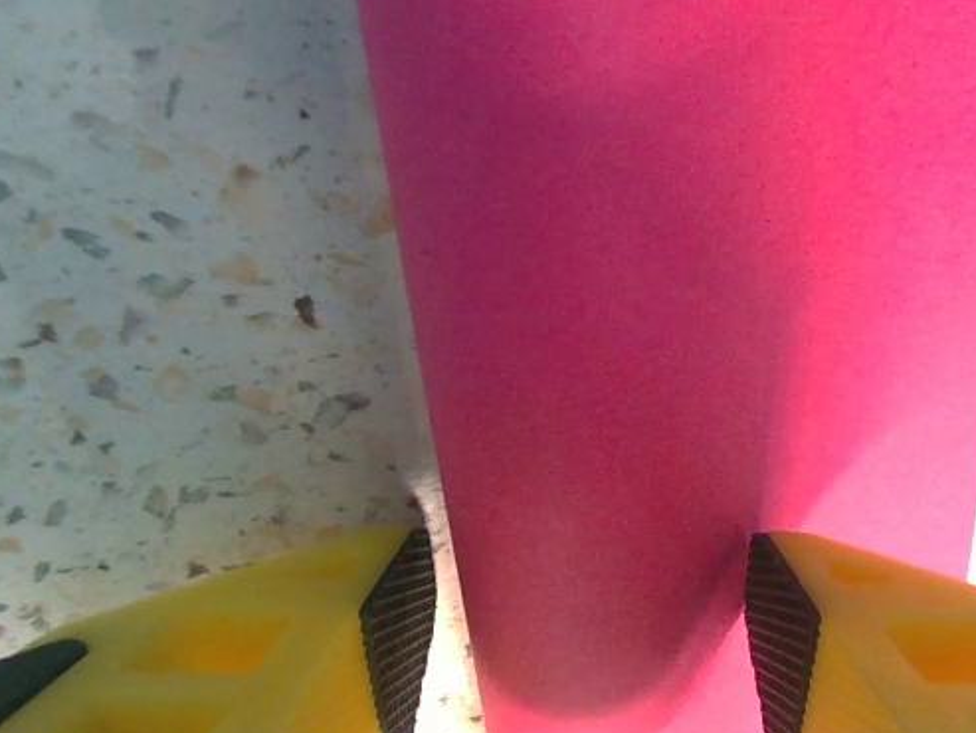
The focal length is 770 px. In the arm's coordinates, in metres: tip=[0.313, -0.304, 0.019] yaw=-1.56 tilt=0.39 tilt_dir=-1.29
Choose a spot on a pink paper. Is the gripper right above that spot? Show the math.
Pink paper: pixel (709, 64)
Where the gripper would land: (579, 545)
Error right in the picture ≈ 0.016 m
Error up in the picture ≈ 0.058 m
Picture right, in the arm's axes = (cos(yaw), sin(yaw)) = (cos(-1.56), sin(-1.56)) = (0.011, -1.000)
Picture up, in the arm's axes = (-sin(yaw), cos(yaw)) = (1.000, 0.011)
Move = error right × picture right + error up × picture up = 0.016 × (0.011, -1.000) + 0.058 × (1.000, 0.011) = (0.058, -0.015) m
Goal = tip + move = (0.313, -0.304) + (0.058, -0.015) = (0.371, -0.319) m
Length of the move = √(0.058² + (-0.015)²) = 0.060 m
Lined up (within 0.02 m)? 0.060 ≥ 0.02, so no
